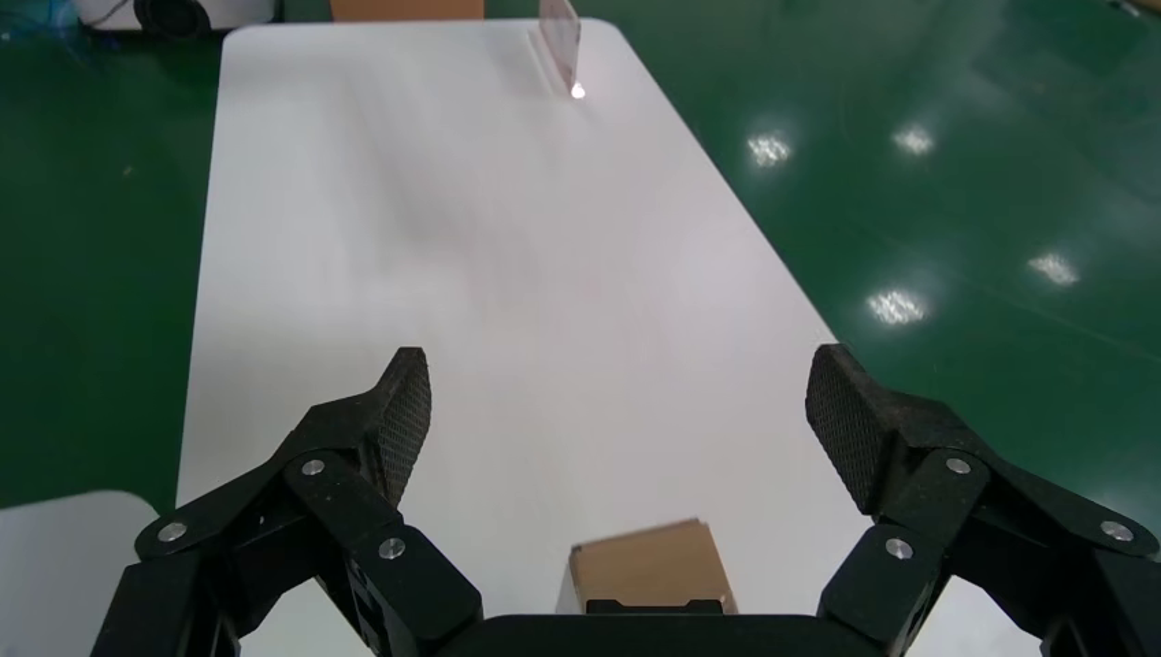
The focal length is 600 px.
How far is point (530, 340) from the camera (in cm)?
54.5
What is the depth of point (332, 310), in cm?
55.1
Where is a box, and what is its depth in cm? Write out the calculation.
Location: (651, 567)
Edges: (567, 565), (722, 565)
Apparent size = 722 - 567 = 155 px
Actual size ~ 5.3 cm
Distance = focal length * actual size / apparent size = 600 * 5.3 / 155 = 20.5 cm
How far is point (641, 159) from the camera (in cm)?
69.8
